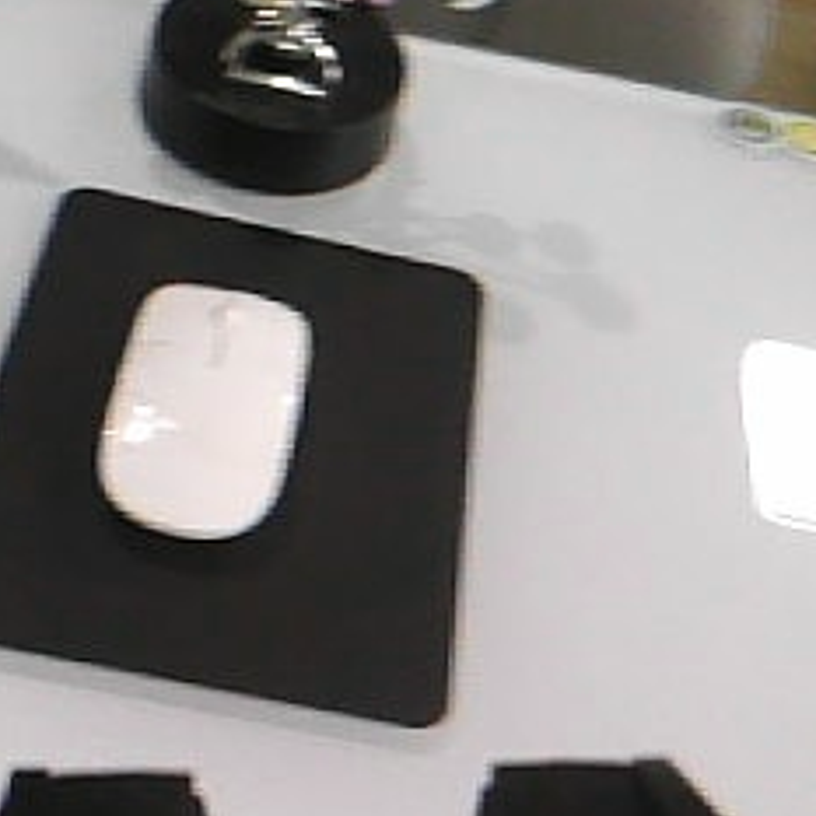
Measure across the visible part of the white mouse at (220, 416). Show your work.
True size ≈ 5.9 cm
Edges: (114, 390), (294, 435)
Size in pixels = sqrt((294 - 114)^2 + (435 - 390)^2) = 186 px
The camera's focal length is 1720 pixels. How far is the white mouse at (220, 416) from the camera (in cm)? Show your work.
Distance = focal length * true size / size in pixels = 1720 * 5.9 / 186 = 54.6 cm
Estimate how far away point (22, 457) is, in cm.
55.0
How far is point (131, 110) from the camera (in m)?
0.68
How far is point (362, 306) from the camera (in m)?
0.63
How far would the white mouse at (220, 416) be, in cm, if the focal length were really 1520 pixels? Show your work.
Distance = focal length * true size / size in pixels = 1520 * 5.9 / 186 = 48.2 cm
